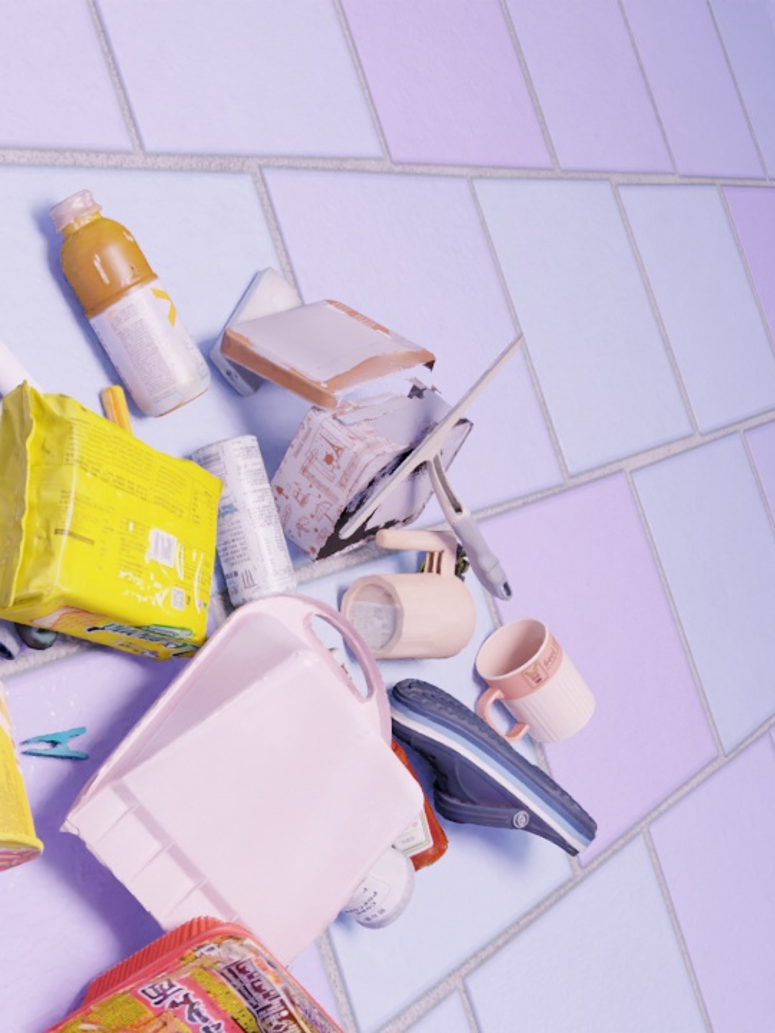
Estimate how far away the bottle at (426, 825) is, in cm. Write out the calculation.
Opposite edges: (334, 646), (431, 864)
Actual size ≈ 21.1 cm
Apparent size = √((431 - 334)² + (864 - 646)²) = 239 px
Focal length ≈ 1320 px
Distance = focal length · actual size / apparent size = 1320 · 21.1 / 239 = 116.5 cm
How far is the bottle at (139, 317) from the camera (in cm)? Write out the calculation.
Opposite edges: (67, 197), (182, 407)
Actual size ≈ 19.5 cm
Apparent size = √((182 - 67)² + (407 - 197)²) = 239 px
Distance = focal length · actual size / apparent size = 1320 · 19.5 / 239 = 107.7 cm
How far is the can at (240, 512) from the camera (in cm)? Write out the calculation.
Opposite edges: (221, 441), (265, 597)
Actual size ≈ 13.8 cm
Apparent size = √((265 - 221)² + (597 - 441)²) = 162 px
Distance = focal length · actual size / apparent size = 1320 · 13.8 / 162 = 112.4 cm
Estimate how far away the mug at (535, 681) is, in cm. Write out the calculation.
Opposite edges: (535, 619), (535, 740)
Actual size ≈ 12.5 cm
Apparent size = 740 - 619 = 121 px
Distance = focal length · actual size / apparent size = 1320 · 12.5 / 121 = 136.4 cm
